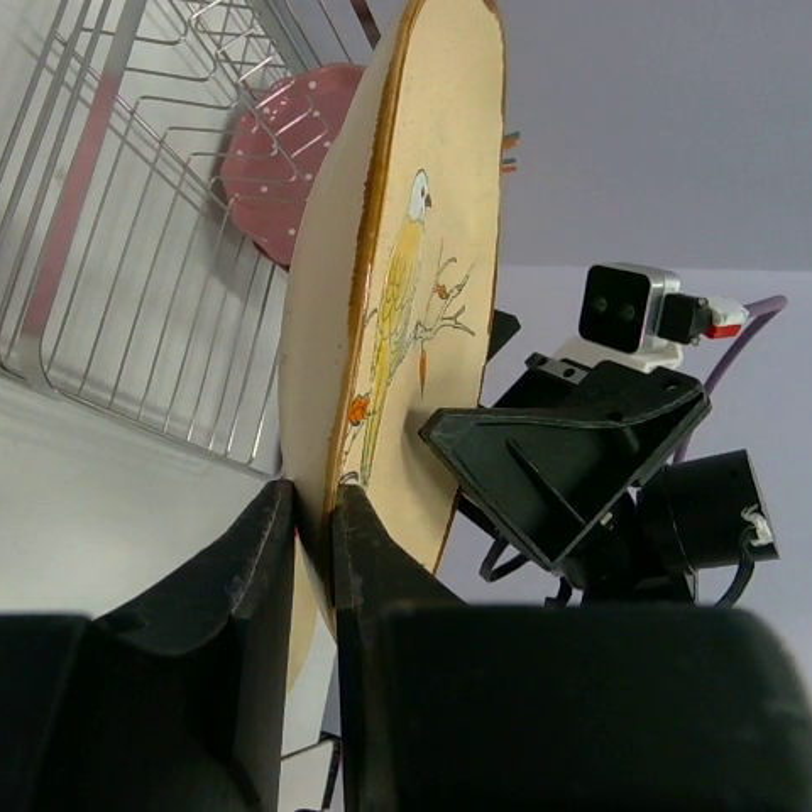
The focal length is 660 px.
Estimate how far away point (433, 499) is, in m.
0.252
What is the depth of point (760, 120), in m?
0.624
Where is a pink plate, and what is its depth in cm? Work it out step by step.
Pixel: (305, 109)
Edges: (247, 234), (309, 73)
Apparent size = sqrt((309 - 247)^2 + (234 - 73)^2) = 173 px
True size ≈ 15.0 cm
Distance = focal length * true size / apparent size = 660 * 15.0 / 173 = 57.2 cm
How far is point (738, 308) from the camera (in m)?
0.331
